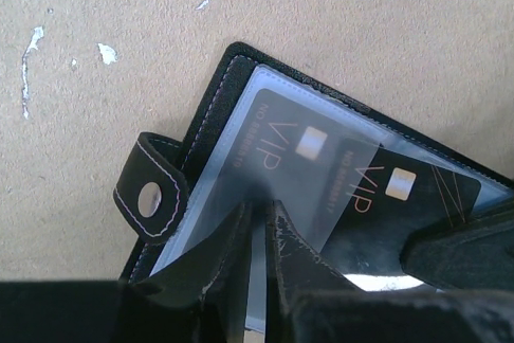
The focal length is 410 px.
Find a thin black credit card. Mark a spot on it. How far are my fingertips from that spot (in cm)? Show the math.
Where the fingertips would meet: at (258, 209), depth ≈ 14.8 cm
Thin black credit card: at (397, 195), depth ≈ 16.2 cm
Ahead = object depth - fingertip depth = 16.2 - 14.8 = 1.4 cm
Right of the fingertips ≈ 5.4 cm
Down from the fingertips ≈ -0.3 cm
Total distance = sqrt(ahead^2 + right^2 + down^2) = sqrt(1.4^2 + 5.4^2 + (-0.3)^2) = 5.6 cm
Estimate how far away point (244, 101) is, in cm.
14.4
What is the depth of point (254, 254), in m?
0.156
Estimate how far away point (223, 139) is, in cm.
14.5
